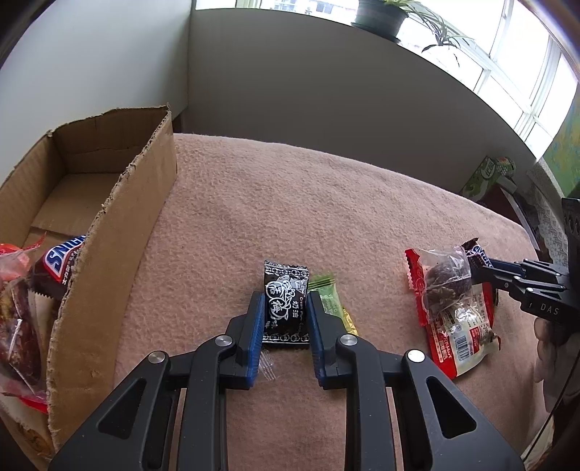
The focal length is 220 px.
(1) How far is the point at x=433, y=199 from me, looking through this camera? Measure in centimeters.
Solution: Approximately 23.0 centimeters
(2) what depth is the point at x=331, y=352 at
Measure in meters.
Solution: Approximately 0.072 meters
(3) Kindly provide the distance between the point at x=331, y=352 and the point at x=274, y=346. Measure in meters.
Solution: Approximately 0.049 meters
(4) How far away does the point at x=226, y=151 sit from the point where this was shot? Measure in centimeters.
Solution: Approximately 20.2 centimeters
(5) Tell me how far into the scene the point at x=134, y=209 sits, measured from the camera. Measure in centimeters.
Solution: Approximately 10.0 centimeters
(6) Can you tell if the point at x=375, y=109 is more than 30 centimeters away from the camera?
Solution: Yes
